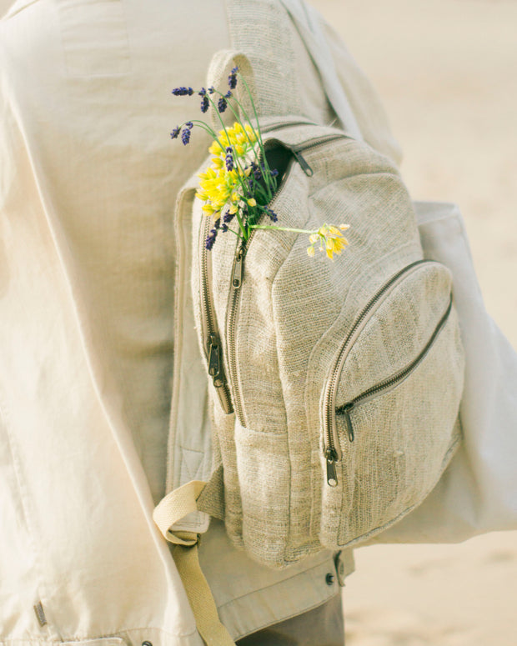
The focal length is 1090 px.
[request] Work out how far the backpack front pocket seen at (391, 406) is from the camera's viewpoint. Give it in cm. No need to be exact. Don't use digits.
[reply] One hundred two centimetres.
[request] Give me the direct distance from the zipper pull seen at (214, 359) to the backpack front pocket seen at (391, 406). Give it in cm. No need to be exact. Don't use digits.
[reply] Seventeen centimetres.
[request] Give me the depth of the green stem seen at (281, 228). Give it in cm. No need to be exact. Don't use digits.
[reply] Ninety-three centimetres.
